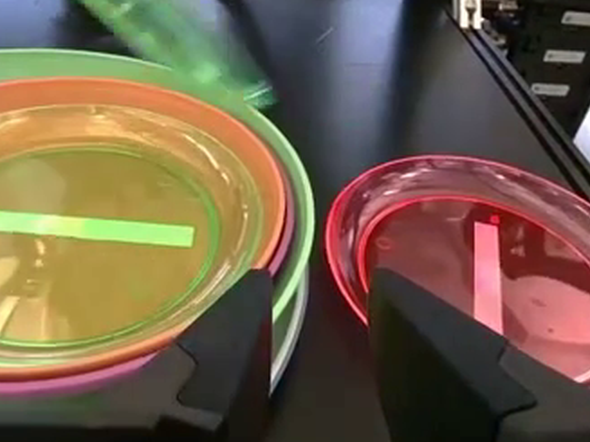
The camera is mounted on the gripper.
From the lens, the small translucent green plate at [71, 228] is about 10.1 inches away.
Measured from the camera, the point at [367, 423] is 8.8 inches away.
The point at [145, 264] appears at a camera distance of 9.6 inches.
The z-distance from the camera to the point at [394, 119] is 15.3 inches.
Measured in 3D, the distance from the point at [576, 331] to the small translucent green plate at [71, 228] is 8.9 inches.
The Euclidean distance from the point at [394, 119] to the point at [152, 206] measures 7.3 inches.
